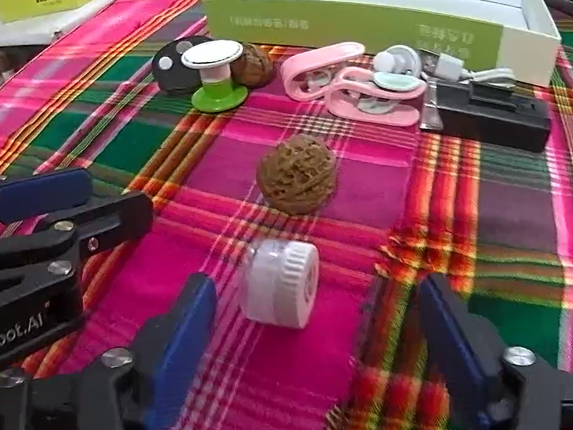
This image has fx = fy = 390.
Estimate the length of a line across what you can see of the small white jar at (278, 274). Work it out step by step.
Real size ~ 2.6 cm
Opposite edges: (270, 325), (285, 240)
Size in pixels = sqrt((285 - 270)**2 + (325 - 240)**2) = 86 px
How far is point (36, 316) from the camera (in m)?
0.075
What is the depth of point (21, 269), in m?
0.081
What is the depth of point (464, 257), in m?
0.134
